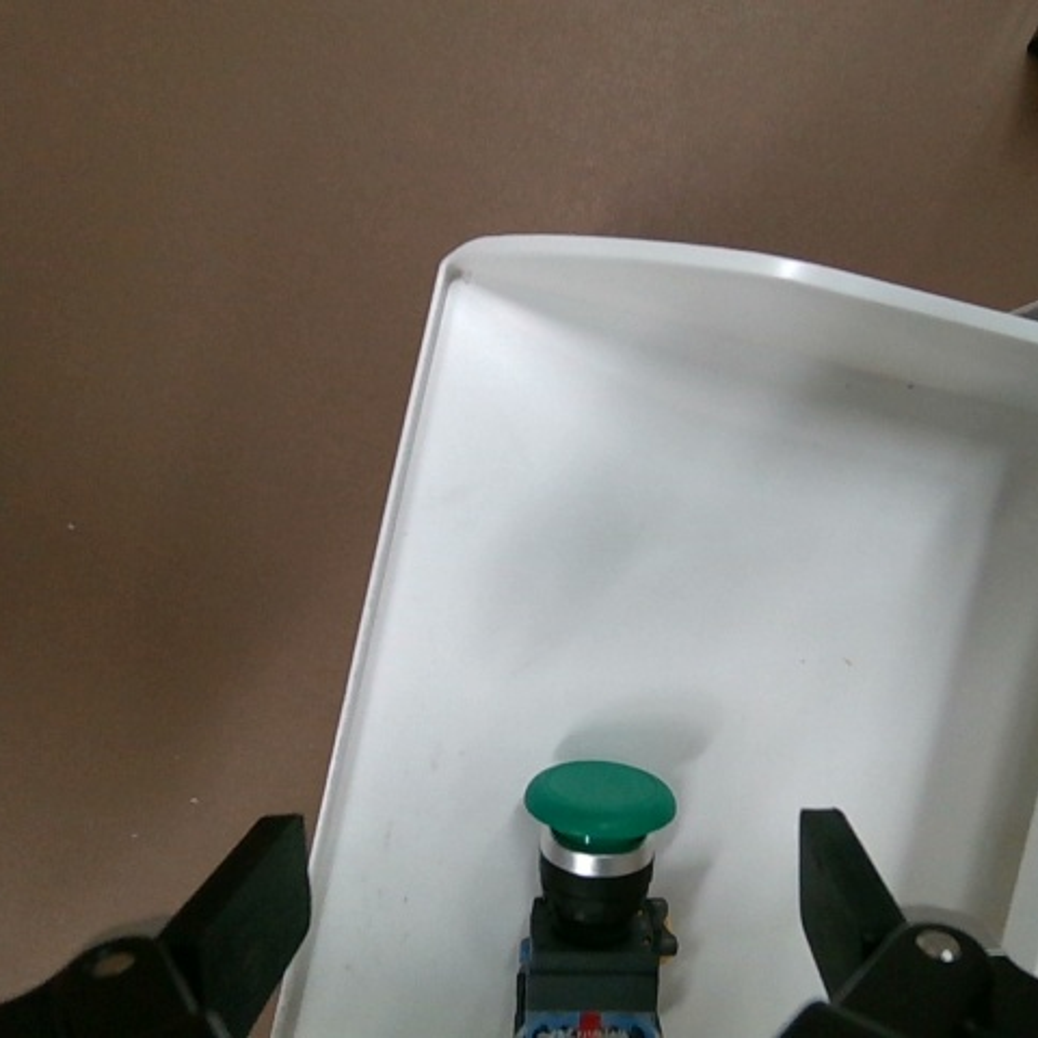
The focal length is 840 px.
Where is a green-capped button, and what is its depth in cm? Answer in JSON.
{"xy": [600, 805], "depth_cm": 20.2}
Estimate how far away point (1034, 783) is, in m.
0.24
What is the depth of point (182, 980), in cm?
10.6
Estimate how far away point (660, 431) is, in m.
0.23
